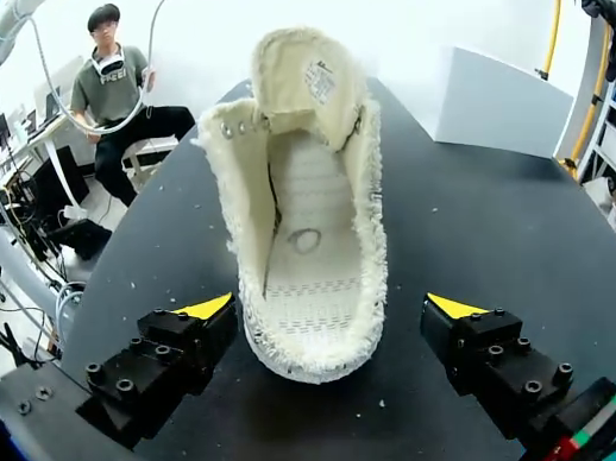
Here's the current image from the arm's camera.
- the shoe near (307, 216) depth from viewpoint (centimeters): 19.2
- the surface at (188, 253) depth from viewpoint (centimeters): 18.0
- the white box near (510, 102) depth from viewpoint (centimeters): 24.0
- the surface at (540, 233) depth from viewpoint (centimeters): 17.8
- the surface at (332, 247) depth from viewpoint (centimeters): 17.1
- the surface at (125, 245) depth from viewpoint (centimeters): 18.6
